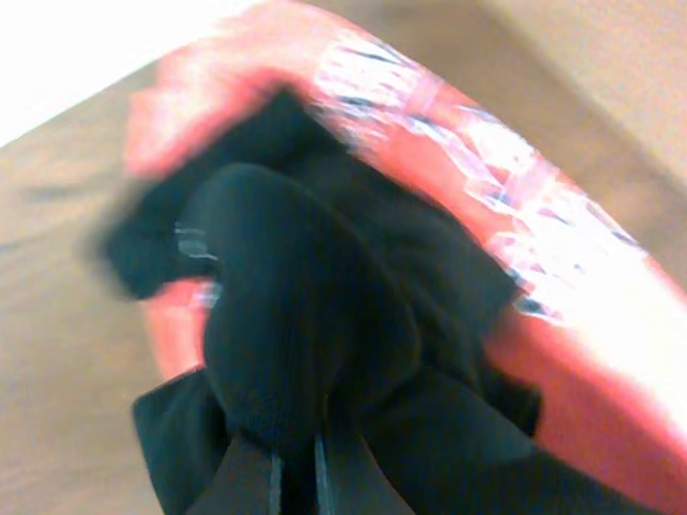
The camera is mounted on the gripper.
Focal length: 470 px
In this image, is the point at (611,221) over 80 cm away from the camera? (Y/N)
N
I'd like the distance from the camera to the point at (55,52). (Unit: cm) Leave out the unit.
31.3
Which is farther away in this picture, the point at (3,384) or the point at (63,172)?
point at (63,172)
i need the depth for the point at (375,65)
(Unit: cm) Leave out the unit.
33.4
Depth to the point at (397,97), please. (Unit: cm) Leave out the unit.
32.3
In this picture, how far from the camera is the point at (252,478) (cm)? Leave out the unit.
6.3
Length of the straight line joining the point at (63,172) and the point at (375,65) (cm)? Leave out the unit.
25.1
